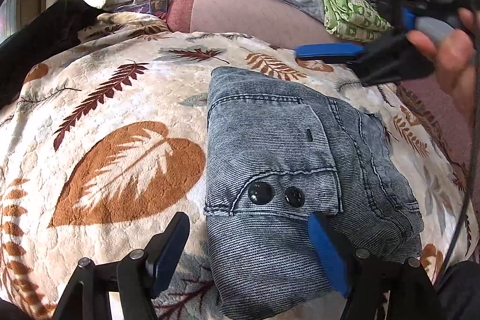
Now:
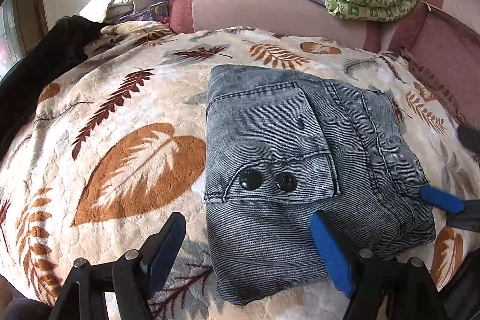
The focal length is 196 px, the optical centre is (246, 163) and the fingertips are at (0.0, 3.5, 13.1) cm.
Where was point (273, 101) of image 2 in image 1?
[280, 111]
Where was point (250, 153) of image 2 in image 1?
[259, 163]
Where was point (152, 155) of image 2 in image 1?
[143, 155]
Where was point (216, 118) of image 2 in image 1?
[220, 122]
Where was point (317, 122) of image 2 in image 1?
[325, 137]
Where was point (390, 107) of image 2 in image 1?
[382, 130]
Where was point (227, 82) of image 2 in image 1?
[231, 83]
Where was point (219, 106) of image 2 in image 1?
[223, 109]
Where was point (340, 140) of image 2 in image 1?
[342, 158]
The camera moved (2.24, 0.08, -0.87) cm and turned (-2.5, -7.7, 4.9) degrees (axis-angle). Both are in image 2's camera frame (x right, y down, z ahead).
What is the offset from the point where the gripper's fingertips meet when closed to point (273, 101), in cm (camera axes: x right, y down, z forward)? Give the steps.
In image 1: (280, 111)
Lens distortion: small
With the camera's turn undone = (280, 111) rotated by (2.5, 7.7, -4.9) degrees = (303, 96)
Disparity in x = 303 - 273 = 30 px
Pixels from centre = 303 - 246 = 57 px
Depth = (focal length * move right - pixels from centre * move ahead) / disparity = (196 * 2.24 - 57 * (-0.87)) / 30 = (439.04 - (-49.59)) / 30 = 488.63 / 30 = 16.3 cm
Right of the camera ~ 2.4 cm
Down from the camera ~ -5.4 cm
From the fingertips = (right, down, depth) - fingertips = (2.4, -5.4, 16.3) - (0.0, 3.5, 13.1) = (2.4, -8.9, 3.2) cm
If I closed now, would that point be between the fingertips? no
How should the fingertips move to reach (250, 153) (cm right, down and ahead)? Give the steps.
In image 1: (259, 163)
Lens distortion: small
With the camera's turn undone = (259, 163) rotated by (2.5, 7.7, -4.9) degrees = (285, 152)
Disparity in x = 285 - 250 = 35 px
Pixels from centre = 285 - 246 = 39 px
Depth = (focal length * move right - pixels from centre * move ahead) / disparity = (196 * 2.24 - 39 * (-0.87)) / 35 = (439.04 - (-33.93)) / 35 = 472.97 / 35 = 13.5 cm
Right of the camera = (x - centre x) * depth / focal length = (250 - 246) * 13.5 / 196 = 0.3 cm
Down from the camera = (y - centre y) * depth / focal length = (153 - 163) * 13.5 / 196 = -0.7 cm
From the fingertips = (right, down, depth) - fingertips = (0.3, -0.7, 13.5) - (0.0, 3.5, 13.1) = (0.3, -4.2, 0.4) cm
If I closed now, would that point be between the fingertips? no
